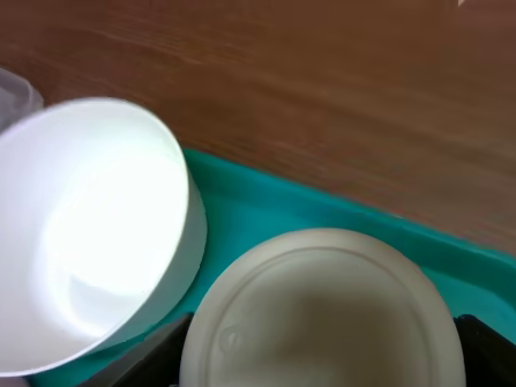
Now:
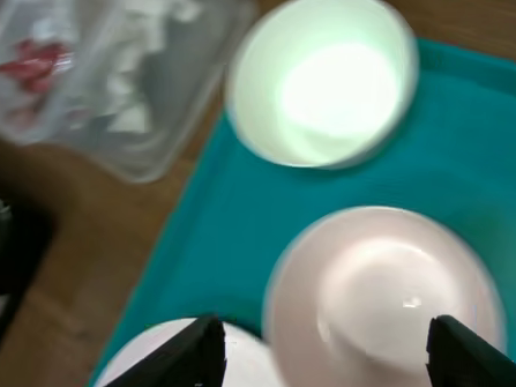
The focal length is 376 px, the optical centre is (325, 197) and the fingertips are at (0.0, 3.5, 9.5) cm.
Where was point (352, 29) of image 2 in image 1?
[125, 147]
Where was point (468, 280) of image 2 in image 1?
out of view
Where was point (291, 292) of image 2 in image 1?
out of view
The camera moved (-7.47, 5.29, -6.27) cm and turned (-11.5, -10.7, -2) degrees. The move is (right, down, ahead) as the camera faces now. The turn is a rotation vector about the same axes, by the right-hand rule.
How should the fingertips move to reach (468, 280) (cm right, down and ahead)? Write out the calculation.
Match in image 1: out of view, so can't triangulate
Depth by eye ≈ 21.7 cm
Right of the camera = (x − centre x) × depth ÷ focal length = (468 − 325) × 21.7 ÷ 376 = 8.3 cm
Down from the camera = (y − centre y) × depth ÷ focal length = (280 − 197) × 21.7 ÷ 376 = 4.8 cm
Offset = (right, down, depth) − fingertips = (8.3, 4.8, 21.7) − (0.0, 3.5, 9.5) = (8.3, 1.3, 12.2) cm
Would the fingertips close on that exact spot? no
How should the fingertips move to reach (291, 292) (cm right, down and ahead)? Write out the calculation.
Match in image 1: out of view, so can't triangulate
Depth by eye ≈ 22.8 cm
Right of the camera = (x − centre x) × depth ÷ focal length = (291 − 325) × 22.8 ÷ 376 = -2.1 cm
Down from the camera = (y − centre y) × depth ÷ focal length = (292 − 197) × 22.8 ÷ 376 = 5.8 cm
Offset = (right, down, depth) − fingertips = (-2.1, 5.8, 22.8) − (0.0, 3.5, 9.5) = (-2.1, 2.3, 13.3) cm
Would the fingertips close on that exact spot? no
